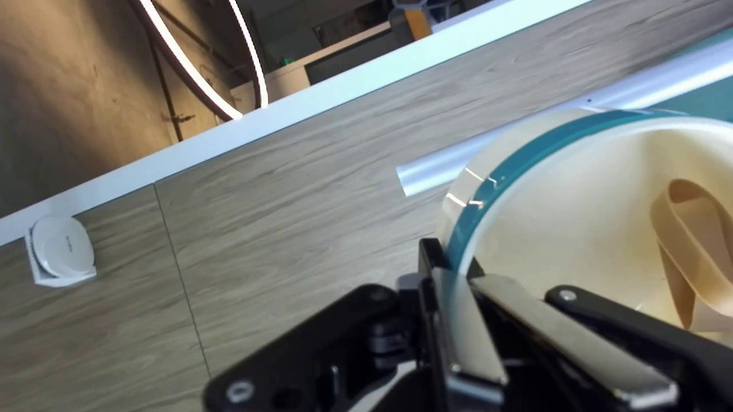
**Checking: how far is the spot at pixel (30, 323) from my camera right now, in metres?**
1.51m

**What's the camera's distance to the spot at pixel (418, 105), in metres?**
1.36m

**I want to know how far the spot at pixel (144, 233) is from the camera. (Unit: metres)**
1.47m

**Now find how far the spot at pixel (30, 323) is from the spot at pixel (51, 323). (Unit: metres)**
0.08m

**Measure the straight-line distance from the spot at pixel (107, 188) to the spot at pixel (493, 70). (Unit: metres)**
1.39m

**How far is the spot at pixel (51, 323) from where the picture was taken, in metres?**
1.50m

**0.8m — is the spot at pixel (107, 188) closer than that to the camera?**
Nope

